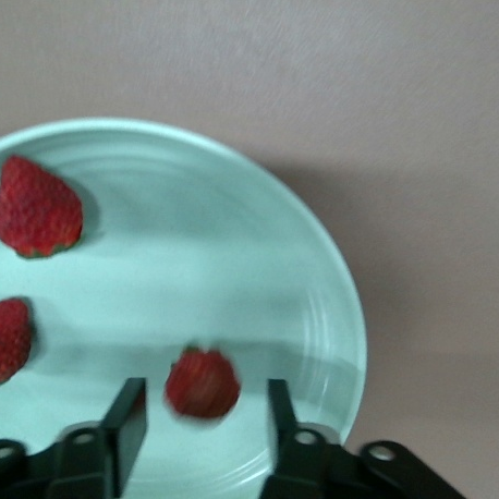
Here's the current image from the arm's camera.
Question: Is the red strawberry at pixel (38, 213) inside 18 cm of the manipulator's finger tips? Return a boolean.
Answer: True

Question: Is the pale mint-green plate at pixel (201, 251) inside 4 cm of the manipulator's finger tips? Return a boolean.
Answer: False

